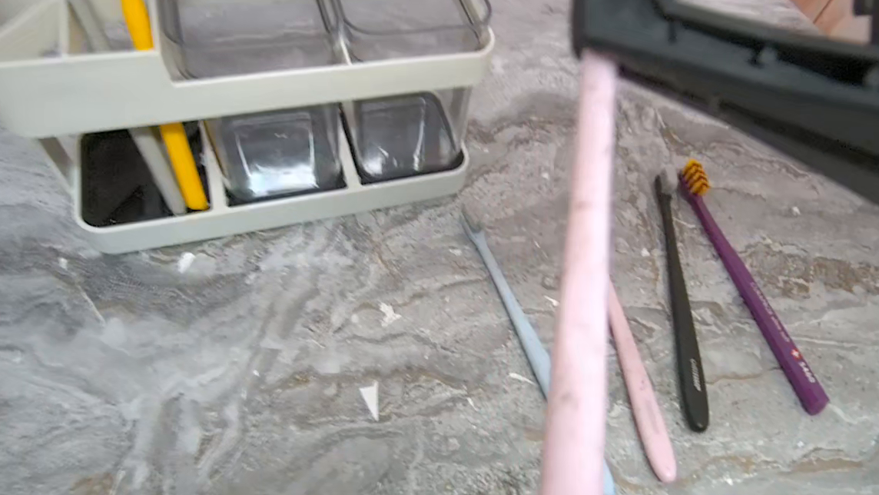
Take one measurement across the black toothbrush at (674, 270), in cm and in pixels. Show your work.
Actual size ~ 17.5 cm
Endpoints: (660, 174), (699, 430)
Size in the image = sqrt((699 - 660)**2 + (430 - 174)**2) = 259 px
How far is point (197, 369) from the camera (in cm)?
26.6
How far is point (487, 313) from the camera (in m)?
0.31
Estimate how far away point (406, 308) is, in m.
0.30
